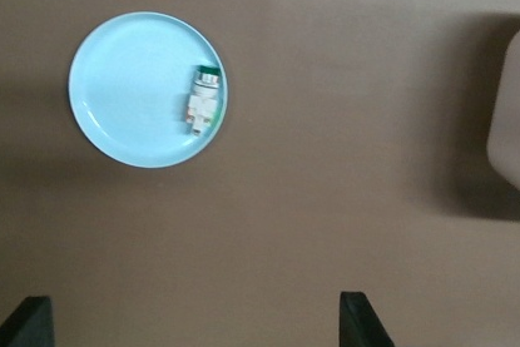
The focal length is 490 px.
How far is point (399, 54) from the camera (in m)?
0.574
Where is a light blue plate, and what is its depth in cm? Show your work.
Position in the image: (132, 72)
Opposite edges: (69, 90), (227, 90)
Apparent size = 227 - 69 = 158 px
Physical size: about 18.8 cm
Depth = focal length * physical size / apparent size = 490 * 18.8 / 158 = 58.3 cm
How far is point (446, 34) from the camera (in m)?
0.568
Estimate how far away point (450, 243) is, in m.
0.629
